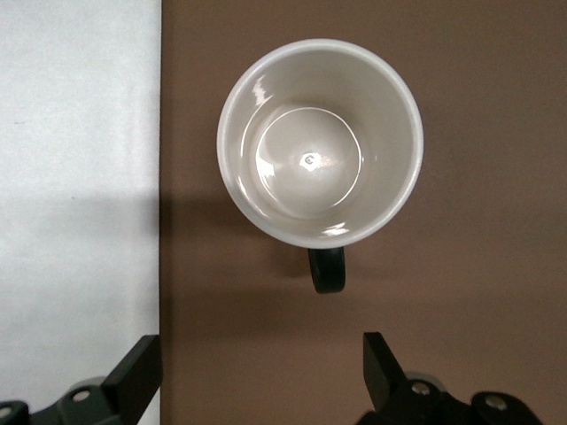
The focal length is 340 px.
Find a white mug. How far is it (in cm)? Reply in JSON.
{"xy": [320, 136], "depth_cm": 23.5}
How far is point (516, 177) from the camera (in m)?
0.24
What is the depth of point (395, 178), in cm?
17.5
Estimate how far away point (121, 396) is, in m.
0.11
